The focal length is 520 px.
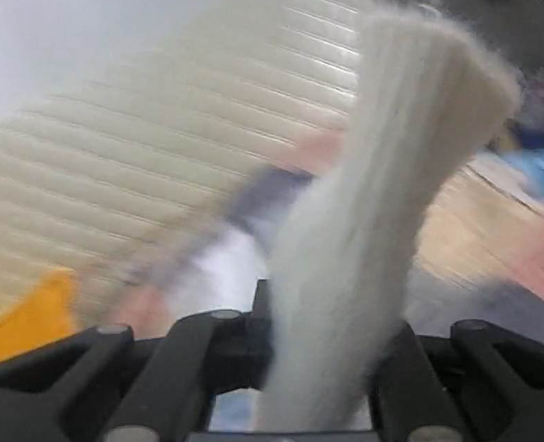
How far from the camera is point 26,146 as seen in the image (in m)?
1.01

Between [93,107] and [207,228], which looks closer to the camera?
[207,228]

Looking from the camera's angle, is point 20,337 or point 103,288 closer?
point 20,337

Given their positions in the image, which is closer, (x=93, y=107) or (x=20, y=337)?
(x=20, y=337)

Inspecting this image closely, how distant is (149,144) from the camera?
106.9 cm

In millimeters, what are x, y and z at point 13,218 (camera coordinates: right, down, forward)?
(-552, 4, 1007)

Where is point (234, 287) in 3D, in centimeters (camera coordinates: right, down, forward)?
(-5.4, 9.6, 73.9)

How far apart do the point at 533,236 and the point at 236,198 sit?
1.689 ft

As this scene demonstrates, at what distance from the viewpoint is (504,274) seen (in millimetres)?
541

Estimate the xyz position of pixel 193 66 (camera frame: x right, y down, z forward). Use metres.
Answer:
(-0.174, -0.335, 1.083)

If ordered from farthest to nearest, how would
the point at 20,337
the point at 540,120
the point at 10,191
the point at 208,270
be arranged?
the point at 540,120 → the point at 10,191 → the point at 20,337 → the point at 208,270

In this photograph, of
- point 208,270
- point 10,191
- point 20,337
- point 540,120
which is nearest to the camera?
point 208,270

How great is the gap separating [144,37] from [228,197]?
42.8 centimetres

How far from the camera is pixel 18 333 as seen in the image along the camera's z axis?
88.4 centimetres

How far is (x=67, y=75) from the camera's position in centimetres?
111.3

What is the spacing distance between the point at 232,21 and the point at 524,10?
0.83 m

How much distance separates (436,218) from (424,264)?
0.265 ft

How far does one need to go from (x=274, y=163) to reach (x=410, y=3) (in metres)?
0.63

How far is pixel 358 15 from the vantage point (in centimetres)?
117.1

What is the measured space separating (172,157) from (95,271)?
293 millimetres

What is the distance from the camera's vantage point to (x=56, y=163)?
1.02 m

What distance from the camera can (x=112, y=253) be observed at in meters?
1.06

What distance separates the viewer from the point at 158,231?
3.544 ft
